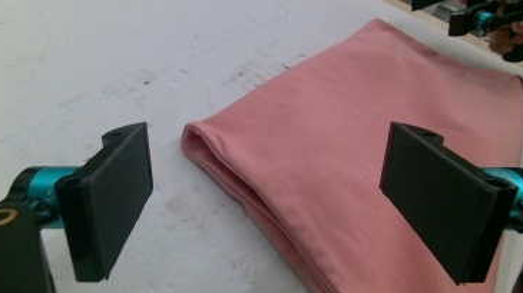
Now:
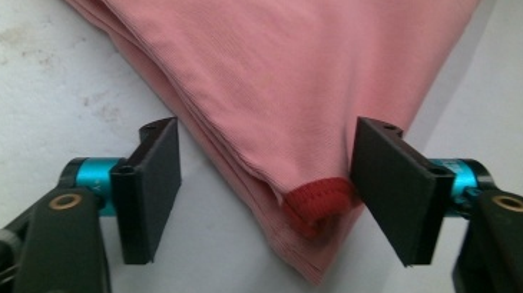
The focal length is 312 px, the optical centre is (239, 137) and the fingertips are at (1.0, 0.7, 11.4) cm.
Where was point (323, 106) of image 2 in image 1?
[426, 279]
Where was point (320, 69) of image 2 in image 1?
[411, 240]
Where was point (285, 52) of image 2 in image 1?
[380, 223]
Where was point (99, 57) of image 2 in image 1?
[236, 223]
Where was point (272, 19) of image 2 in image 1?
[363, 192]
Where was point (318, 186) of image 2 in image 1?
out of view
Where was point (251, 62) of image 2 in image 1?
[357, 235]
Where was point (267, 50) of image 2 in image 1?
[367, 222]
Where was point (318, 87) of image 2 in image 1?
[415, 259]
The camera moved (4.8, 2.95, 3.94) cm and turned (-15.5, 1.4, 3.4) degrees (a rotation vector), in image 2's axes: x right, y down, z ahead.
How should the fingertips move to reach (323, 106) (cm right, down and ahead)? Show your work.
Same point in image 1: (426, 279)
Lens distortion: small
Without the rotation = (426, 279) rotated by (15.5, -1.4, -3.4) degrees = (407, 175)
Disparity in x = 407 − 323 = 84 px
Pixels from centre = 407 − 239 = 168 px
Depth = (focal length × move right − pixels from centre × move ahead) ÷ disparity = (312 × 4.8 − 168 × 3.94) ÷ 84 = (1497.6 − 661.92) ÷ 84 = 835.68 ÷ 84 = 9.9 cm
Right of the camera = (x − centre x) × depth ÷ focal length = (323 − 239) × 9.9 ÷ 312 = 2.7 cm
Down from the camera = (y − centre y) × depth ÷ focal length = (106 − 137) × 9.9 ÷ 312 = -1.0 cm
Offset = (right, down, depth) − fingertips = (2.7, -1.0, 9.9) − (1.0, 0.7, 11.4) = (1.7, -1.7, -1.5) cm
Between the fingers? no
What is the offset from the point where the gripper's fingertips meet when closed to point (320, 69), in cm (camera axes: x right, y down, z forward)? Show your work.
Same point in image 1: (411, 240)
Lens distortion: small
Without the rotation = (411, 240) rotated by (15.5, -1.4, -3.4) degrees = (397, 142)
Disparity in x = 397 − 320 = 77 px
Pixels from centre = 397 − 239 = 158 px
Depth = (focal length × move right − pixels from centre × move ahead) ÷ disparity = (312 × 4.8 − 158 × 3.94) ÷ 77 = (1497.6 − 622.52) ÷ 77 = 875.08 ÷ 77 = 11.4 cm
Right of the camera = (x − centre x) × depth ÷ focal length = (320 − 239) × 11.4 ÷ 312 = 3.0 cm
Down from the camera = (y − centre y) × depth ÷ focal length = (69 − 137) × 11.4 ÷ 312 = -2.5 cm
Offset = (right, down, depth) − fingertips = (3.0, -2.5, 11.4) − (1.0, 0.7, 11.4) = (2.0, -3.2, 0.0) cm
Between the fingers? no
